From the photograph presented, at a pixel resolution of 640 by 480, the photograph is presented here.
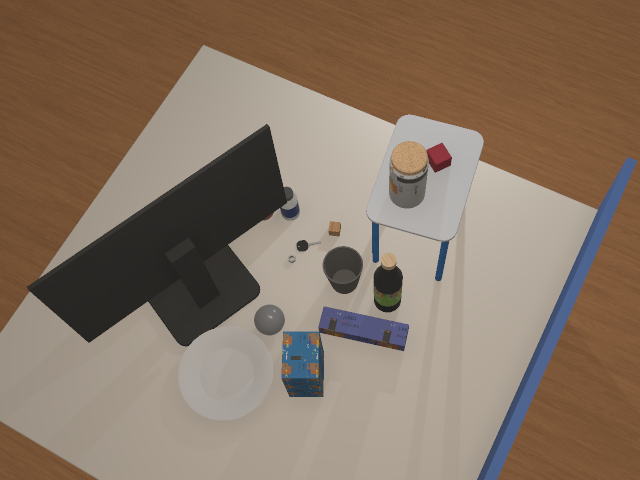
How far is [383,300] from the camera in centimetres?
170.3

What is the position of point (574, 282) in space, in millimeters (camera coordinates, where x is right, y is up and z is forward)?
(484, -81, 1535)

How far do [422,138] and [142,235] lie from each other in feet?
1.95

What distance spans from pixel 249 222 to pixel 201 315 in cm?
25.3

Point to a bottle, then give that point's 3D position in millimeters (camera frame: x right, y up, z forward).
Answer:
(290,206), at (-66, 75, 1811)

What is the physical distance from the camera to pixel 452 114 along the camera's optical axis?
2680 mm

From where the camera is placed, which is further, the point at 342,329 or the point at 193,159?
the point at 193,159

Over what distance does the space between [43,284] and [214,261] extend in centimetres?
52.2

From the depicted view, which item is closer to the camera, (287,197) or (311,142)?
(287,197)

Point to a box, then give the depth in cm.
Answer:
(303, 364), 157.4 cm

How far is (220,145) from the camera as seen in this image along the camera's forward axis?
1970 mm

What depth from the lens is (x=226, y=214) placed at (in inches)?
62.88

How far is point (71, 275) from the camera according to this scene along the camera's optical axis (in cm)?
140.3

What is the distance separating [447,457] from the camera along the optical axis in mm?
1638

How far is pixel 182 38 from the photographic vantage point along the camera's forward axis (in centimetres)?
287.9

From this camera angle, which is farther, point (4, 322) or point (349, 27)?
point (349, 27)

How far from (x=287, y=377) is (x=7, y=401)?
64.4 cm

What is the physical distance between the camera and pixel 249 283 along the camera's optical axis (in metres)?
1.81

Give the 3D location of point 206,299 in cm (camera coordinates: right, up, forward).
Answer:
(-25.0, -13.1, 177.5)
